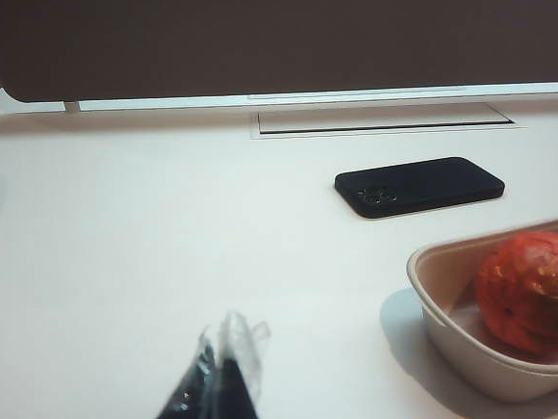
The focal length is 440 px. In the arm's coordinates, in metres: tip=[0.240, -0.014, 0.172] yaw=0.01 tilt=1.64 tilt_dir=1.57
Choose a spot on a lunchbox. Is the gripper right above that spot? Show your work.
Lunchbox: pixel (467, 353)
Spot straight below the gripper: below the picture
Error right in the picture: about 0.117 m
Error up in the picture: about 0.111 m
Picture right, in the arm's axes = (cos(yaw), sin(yaw)) = (cos(0.01), sin(0.01)) = (1.000, 0.010)
Picture up, in the arm's axes = (-sin(yaw), cos(yaw)) = (-0.010, 1.000)
Move = error right * picture right + error up * picture up = 0.117 * (1.000, 0.010) + 0.111 * (-0.010, 1.000) = (0.116, 0.112) m
Goal = tip + move = (0.240, -0.014) + (0.116, 0.112) = (0.356, 0.098) m
Length of the move = sqrt(0.116^2 + 0.112^2) = 0.161 m
Lined up (within 0.02 m)? 0.161 >= 0.02, so no
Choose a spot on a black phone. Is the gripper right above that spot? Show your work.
Black phone: pixel (418, 186)
Spot straight below the gripper: below the picture
Error right in the picture: about 0.171 m
Error up in the picture: about 0.349 m
Picture right, in the arm's axes = (cos(yaw), sin(yaw)) = (cos(0.01), sin(0.01)) = (1.000, 0.010)
Picture up, in the arm's axes = (-sin(yaw), cos(yaw)) = (-0.010, 1.000)
Move = error right * picture right + error up * picture up = 0.171 * (1.000, 0.010) + 0.349 * (-0.010, 1.000) = (0.168, 0.351) m
Goal = tip + move = (0.240, -0.014) + (0.168, 0.351) = (0.408, 0.337) m
Length of the move = sqrt(0.168^2 + 0.351^2) = 0.389 m
Lined up (within 0.02 m)? 0.389 >= 0.02, so no
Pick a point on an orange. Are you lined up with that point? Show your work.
Orange: pixel (521, 289)
Spot straight below the gripper: below the picture
Error right in the picture: about 0.157 m
Error up in the picture: about 0.137 m
Picture right, in the arm's axes = (cos(yaw), sin(yaw)) = (cos(0.01), sin(0.01)) = (1.000, 0.010)
Picture up, in the arm's axes = (-sin(yaw), cos(yaw)) = (-0.010, 1.000)
Move = error right * picture right + error up * picture up = 0.157 * (1.000, 0.010) + 0.137 * (-0.010, 1.000) = (0.156, 0.139) m
Goal = tip + move = (0.240, -0.014) + (0.156, 0.139) = (0.396, 0.125) m
Length of the move = sqrt(0.156^2 + 0.139^2) = 0.209 m
Lined up (within 0.02 m)? 0.209 >= 0.02, so no
